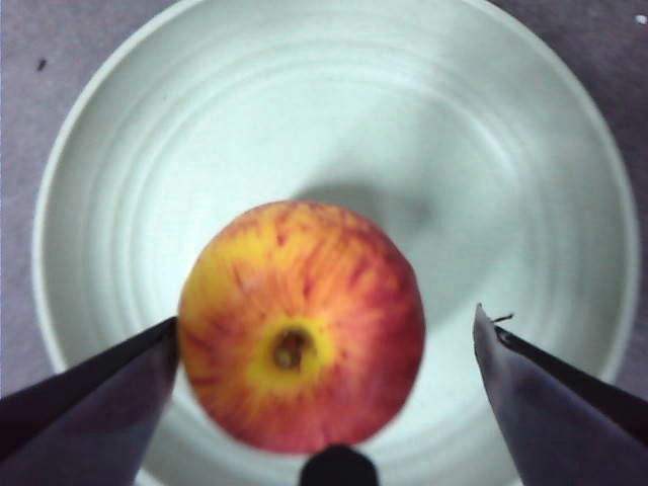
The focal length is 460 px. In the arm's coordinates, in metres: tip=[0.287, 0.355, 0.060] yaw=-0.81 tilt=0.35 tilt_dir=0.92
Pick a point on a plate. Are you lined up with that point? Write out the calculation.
Plate: pixel (428, 116)
Spot straight below the gripper: (331, 329)
Error right in the picture ≈ 0.033 m
Error up in the picture ≈ 0.071 m
Picture right, in the arm's axes = (cos(yaw), sin(yaw)) = (cos(-0.81), sin(-0.81)) = (0.689, -0.724)
Picture up, in the arm's axes = (-sin(yaw), cos(yaw)) = (0.724, 0.689)
Move = error right × picture right + error up × picture up = 0.033 × (0.689, -0.724) + 0.071 × (0.724, 0.689) = (0.074, 0.025) m
New position = tip + move = (0.287, 0.355) + (0.074, 0.025) = (0.361, 0.380) m
Distance to move = √(0.074² + 0.025²) = 0.078 m
Lined up (within 0.02 m)? 0.078 ≥ 0.02, so no
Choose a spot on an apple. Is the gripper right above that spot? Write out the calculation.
Apple: pixel (302, 323)
Spot straight below the gripper: (331, 329)
Error right in the picture ≈ -0.005 m
Error up in the picture ≈ 0.008 m
Picture right, in the arm's axes = (cos(yaw), sin(yaw)) = (cos(-0.81), sin(-0.81)) = (0.689, -0.724)
Picture up, in the arm's axes = (-sin(yaw), cos(yaw)) = (0.724, 0.689)
Move = error right × picture right + error up × picture up = -0.005 × (0.689, -0.724) + 0.008 × (0.724, 0.689) = (0.002, 0.009) m
New position = tip + move = (0.287, 0.355) + (0.002, 0.009) = (0.289, 0.364) m
Distance to move = √(0.002² + 0.009²) = 0.009 m
Lined up (within 0.02 m)? 0.009 < 0.02, so yes
